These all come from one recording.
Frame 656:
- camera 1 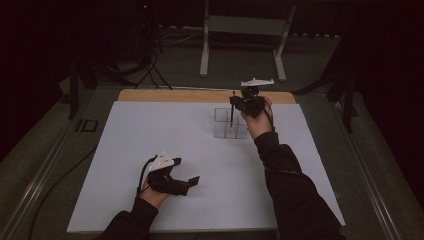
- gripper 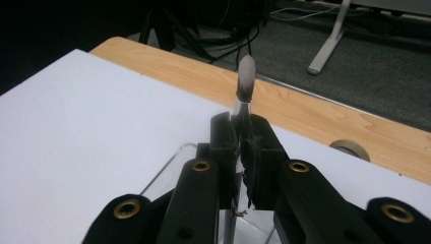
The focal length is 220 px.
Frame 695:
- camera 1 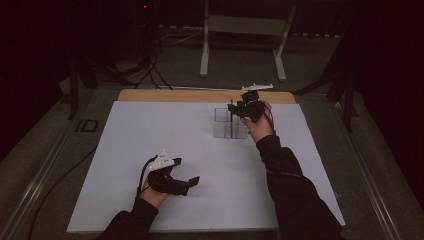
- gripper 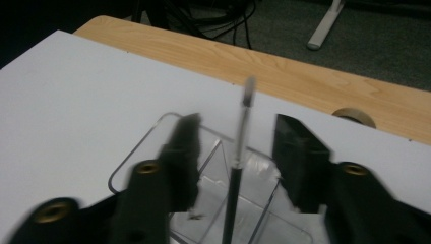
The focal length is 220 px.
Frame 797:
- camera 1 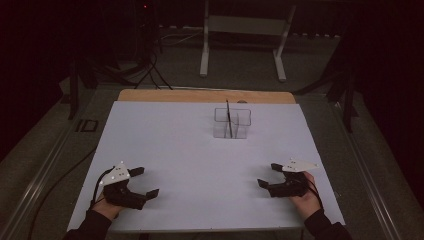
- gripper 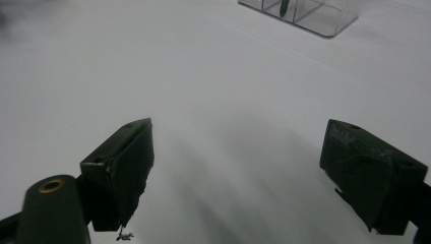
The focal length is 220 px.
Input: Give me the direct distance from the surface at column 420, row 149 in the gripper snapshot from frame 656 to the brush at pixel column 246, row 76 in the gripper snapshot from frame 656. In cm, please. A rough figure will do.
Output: Just about 32 centimetres.
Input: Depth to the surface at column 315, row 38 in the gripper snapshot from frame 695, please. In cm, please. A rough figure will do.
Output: I'd say 121 centimetres.
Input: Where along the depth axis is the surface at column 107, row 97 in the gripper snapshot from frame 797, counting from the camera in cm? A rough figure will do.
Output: 19 centimetres or so.
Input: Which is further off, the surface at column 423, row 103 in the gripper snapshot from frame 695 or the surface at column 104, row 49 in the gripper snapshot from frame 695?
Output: My answer is the surface at column 104, row 49 in the gripper snapshot from frame 695.
